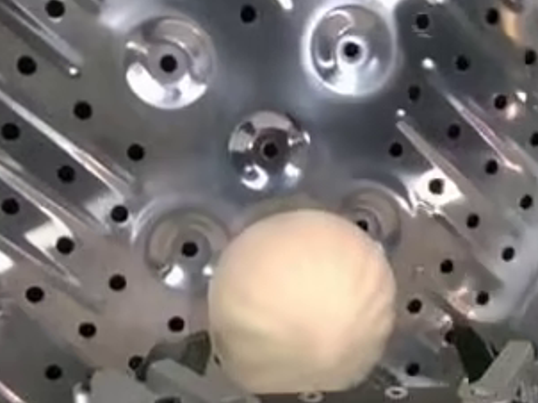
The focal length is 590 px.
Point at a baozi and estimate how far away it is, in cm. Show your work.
Position in the image: (305, 307)
Edges: (209, 304), (396, 304)
Apparent size = 396 - 209 = 187 px
Physical size ≈ 6.9 cm
Depth = focal length × physical size / apparent size = 590 × 6.9 / 187 = 21.8 cm
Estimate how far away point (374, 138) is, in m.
0.24
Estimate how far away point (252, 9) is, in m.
0.22
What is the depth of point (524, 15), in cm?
23.5
